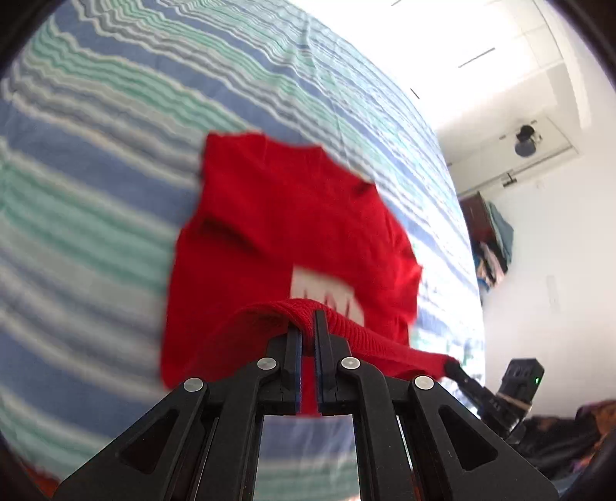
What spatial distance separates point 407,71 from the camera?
1467 mm

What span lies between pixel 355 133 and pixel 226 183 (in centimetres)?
38.1

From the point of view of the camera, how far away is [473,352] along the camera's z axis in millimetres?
644

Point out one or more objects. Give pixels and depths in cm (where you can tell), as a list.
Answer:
- white emblem (327, 289): 30.3 cm
- small red sweater (277, 231): 28.0 cm
- striped bedspread (96, 162)

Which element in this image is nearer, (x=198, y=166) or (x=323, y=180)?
(x=198, y=166)

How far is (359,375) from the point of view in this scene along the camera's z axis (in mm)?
69

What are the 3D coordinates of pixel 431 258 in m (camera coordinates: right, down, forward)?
(0.323, 0.006, 0.550)

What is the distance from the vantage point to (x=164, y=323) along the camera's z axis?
0.576ft

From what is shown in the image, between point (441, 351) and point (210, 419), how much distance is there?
0.585 meters

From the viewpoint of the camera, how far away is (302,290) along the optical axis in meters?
0.277

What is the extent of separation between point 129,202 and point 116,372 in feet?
0.516

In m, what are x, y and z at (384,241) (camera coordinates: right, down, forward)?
(0.147, -0.028, 0.426)

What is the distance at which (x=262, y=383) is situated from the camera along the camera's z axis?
6.9cm

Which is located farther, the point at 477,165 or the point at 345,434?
the point at 477,165

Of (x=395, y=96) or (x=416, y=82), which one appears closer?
(x=395, y=96)

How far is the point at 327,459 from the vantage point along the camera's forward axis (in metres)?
0.216

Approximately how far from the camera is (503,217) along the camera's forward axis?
1819 mm

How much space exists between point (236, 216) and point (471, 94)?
256.2 centimetres
